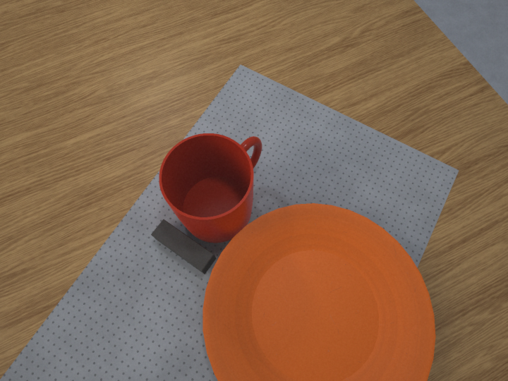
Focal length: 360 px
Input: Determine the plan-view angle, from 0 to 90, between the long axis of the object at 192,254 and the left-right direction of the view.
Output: 34 deg.
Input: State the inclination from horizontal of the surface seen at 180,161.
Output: 90 deg.
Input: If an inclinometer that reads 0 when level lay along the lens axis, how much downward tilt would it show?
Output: 69 deg.
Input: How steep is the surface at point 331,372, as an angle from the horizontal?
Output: 0 deg.
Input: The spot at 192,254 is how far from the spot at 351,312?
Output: 0.19 m.
